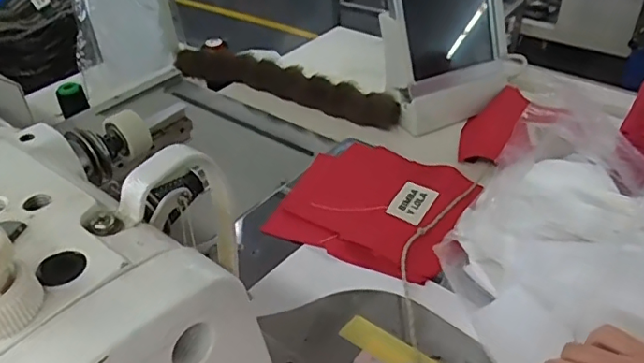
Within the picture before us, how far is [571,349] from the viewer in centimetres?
35.6

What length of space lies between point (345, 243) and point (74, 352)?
387mm

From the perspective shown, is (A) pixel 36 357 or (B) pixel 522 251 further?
(B) pixel 522 251

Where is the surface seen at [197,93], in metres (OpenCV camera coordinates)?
(-0.175, -0.125, 0.774)

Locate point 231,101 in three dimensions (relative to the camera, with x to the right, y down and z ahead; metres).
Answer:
(-0.123, -0.109, 0.747)

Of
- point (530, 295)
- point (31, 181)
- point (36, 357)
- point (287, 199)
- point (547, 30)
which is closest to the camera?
point (36, 357)

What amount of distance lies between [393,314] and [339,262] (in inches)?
2.80

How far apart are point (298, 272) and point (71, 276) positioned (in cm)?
34.5

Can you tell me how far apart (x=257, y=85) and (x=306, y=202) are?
0.906 feet

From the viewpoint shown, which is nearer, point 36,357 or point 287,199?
point 36,357

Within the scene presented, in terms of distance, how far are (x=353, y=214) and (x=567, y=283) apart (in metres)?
0.201

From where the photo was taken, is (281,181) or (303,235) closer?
(303,235)

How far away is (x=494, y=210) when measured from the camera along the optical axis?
480mm

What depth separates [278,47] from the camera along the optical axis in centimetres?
269.8

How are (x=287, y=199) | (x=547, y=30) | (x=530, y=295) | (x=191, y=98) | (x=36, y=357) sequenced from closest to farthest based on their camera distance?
(x=36, y=357) < (x=530, y=295) < (x=287, y=199) < (x=191, y=98) < (x=547, y=30)

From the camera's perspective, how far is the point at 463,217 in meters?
0.482

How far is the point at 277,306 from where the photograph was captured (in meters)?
0.455

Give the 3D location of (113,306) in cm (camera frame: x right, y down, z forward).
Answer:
(-5.2, 3.1, 13.6)

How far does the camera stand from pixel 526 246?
1.492 ft

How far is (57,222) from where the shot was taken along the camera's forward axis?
159 millimetres

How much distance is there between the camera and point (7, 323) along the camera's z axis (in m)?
0.128

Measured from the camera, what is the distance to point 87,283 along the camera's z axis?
141 mm

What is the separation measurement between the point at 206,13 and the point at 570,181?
247.1 cm
